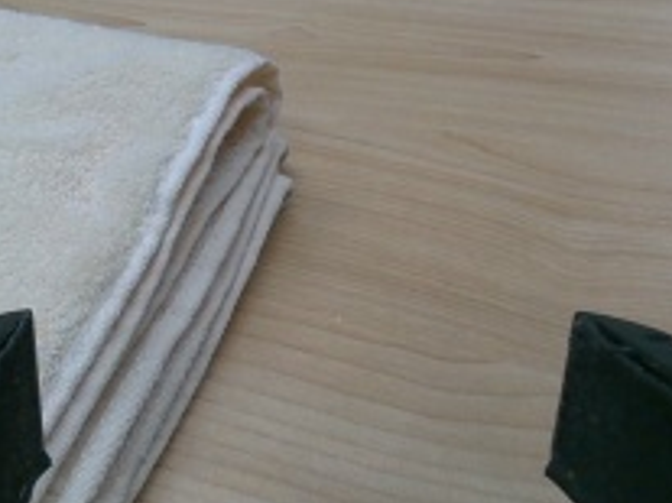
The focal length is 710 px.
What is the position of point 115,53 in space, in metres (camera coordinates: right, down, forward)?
(-0.066, -0.059, 0.209)

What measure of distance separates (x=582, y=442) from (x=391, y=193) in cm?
15.7

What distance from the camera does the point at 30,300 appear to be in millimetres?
157

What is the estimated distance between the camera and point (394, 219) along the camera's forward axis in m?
0.234

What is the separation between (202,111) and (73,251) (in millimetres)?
52

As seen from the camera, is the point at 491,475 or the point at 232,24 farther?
the point at 232,24

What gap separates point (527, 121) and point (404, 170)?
0.051m

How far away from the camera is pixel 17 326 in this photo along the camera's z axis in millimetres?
86

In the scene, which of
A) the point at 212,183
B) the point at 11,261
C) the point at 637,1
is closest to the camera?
the point at 11,261

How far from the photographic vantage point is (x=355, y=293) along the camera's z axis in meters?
0.212

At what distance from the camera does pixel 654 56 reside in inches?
11.56

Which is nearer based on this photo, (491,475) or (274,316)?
(491,475)

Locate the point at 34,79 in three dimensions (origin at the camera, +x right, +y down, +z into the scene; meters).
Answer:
(-0.091, -0.052, 0.206)

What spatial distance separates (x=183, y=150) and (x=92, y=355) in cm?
6.0

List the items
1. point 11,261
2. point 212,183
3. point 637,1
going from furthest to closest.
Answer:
point 637,1, point 212,183, point 11,261

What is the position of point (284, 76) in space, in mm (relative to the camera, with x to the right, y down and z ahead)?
(-22, -71, 295)

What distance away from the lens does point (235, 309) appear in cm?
20.7

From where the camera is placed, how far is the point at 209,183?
196 mm

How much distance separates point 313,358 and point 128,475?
2.39 inches

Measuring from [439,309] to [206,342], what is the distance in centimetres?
6.7

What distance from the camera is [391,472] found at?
0.562 feet

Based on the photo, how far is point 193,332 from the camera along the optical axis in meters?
0.184

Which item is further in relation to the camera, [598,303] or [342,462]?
[598,303]
